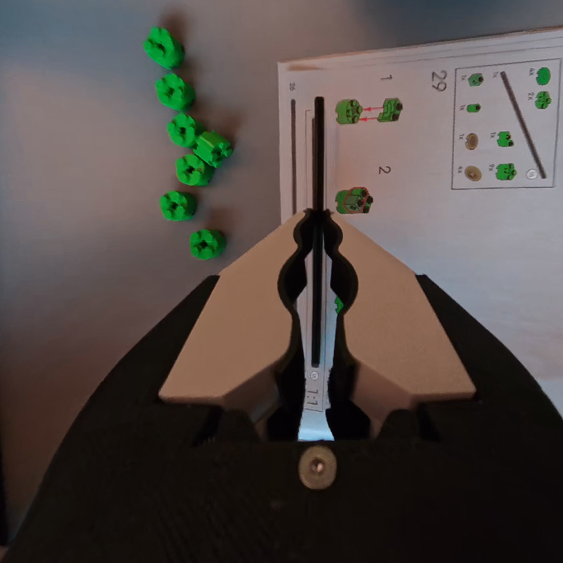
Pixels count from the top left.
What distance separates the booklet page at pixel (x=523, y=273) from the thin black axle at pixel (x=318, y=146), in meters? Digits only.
0.111

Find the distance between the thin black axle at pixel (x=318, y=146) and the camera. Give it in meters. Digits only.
0.150

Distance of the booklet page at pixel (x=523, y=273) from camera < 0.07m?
No.

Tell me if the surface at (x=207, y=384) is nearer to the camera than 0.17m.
Yes.

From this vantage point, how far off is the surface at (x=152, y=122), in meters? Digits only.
0.183

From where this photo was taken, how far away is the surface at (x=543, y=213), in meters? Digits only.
0.127

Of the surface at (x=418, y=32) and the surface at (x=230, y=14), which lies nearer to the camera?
surface at (x=418, y=32)

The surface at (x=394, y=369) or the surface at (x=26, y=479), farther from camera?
surface at (x=26, y=479)

